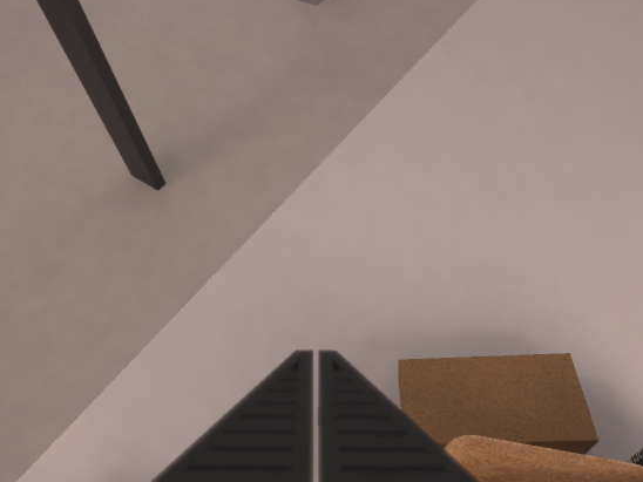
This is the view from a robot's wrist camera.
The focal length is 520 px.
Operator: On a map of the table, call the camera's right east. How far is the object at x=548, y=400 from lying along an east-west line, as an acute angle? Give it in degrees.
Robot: 0
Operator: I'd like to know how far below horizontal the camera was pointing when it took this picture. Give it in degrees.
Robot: 53
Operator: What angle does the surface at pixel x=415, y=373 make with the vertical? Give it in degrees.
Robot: 90
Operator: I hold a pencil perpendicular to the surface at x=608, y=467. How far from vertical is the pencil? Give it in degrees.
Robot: 89
